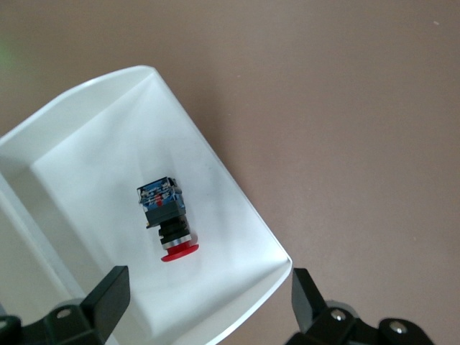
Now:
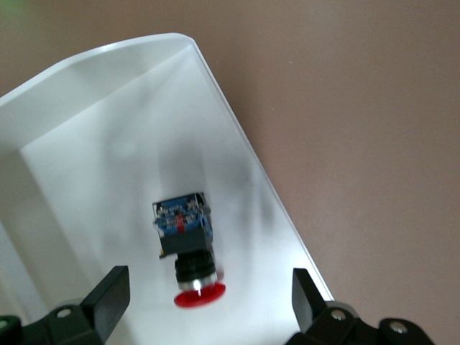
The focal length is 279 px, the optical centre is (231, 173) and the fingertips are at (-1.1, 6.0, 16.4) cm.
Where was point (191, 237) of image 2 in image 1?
[167, 209]
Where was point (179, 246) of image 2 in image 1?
[160, 217]
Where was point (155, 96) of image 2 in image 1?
[129, 115]
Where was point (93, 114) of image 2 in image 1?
[82, 134]
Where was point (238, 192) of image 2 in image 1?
[201, 176]
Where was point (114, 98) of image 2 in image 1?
[97, 120]
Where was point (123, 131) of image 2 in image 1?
[107, 143]
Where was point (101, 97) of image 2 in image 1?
[87, 120]
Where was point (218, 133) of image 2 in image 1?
[181, 134]
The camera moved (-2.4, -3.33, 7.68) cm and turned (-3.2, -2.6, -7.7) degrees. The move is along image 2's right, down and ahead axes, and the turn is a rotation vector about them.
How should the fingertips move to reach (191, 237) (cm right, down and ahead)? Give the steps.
Match in image 1: (167, 209)
Lens distortion: small
Without the rotation = (167, 209) rotated by (3.2, 2.6, 7.7) degrees = (177, 185)
Disparity in y = 185 - 237 = -52 px
Pixels from centre = 185 - 173 = 12 px
Depth = (focal length * move down - pixels from centre * move ahead) / disparity = (279 * (-3.33) - 12 * 7.68) / (-52) = (-929.07 - 92.16) / (-52) = -1021.23 / (-52) = 19.6 cm
Right of the camera = (x - centre x) * depth / focal length = (191 - 231) * 19.6 / 279 = -2.8 cm
Down from the camera = (y - centre y) * depth / focal length = (237 - 173) * 19.6 / 279 = 4.5 cm
Offset = (right, down, depth) - fingertips = (-2.8, 4.5, 19.6) - (-1.1, 6.0, 16.4) = (-1.7, -1.5, 3.2) cm
Is that point where the fingertips would close? no
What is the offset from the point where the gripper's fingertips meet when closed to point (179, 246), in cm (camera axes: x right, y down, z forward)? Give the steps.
Match in image 1: (160, 217)
Lens distortion: small
Without the rotation = (160, 217) rotated by (3.2, 2.6, 7.7) degrees = (170, 192)
Disparity in y = 192 - 246 = -54 px
Pixels from centre = 192 - 173 = 19 px
Depth = (focal length * move down - pixels from centre * move ahead) / disparity = (279 * (-3.33) - 19 * 7.68) / (-54) = (-929.07 - 145.92) / (-54) = -1074.99 / (-54) = 19.9 cm
Right of the camera = (x - centre x) * depth / focal length = (179 - 231) * 19.9 / 279 = -3.7 cm
Down from the camera = (y - centre y) * depth / focal length = (246 - 173) * 19.9 / 279 = 5.2 cm
Offset = (right, down, depth) - fingertips = (-3.7, 5.2, 19.9) - (-1.1, 6.0, 16.4) = (-2.6, -0.8, 3.5) cm
Is that point where the fingertips would close? no
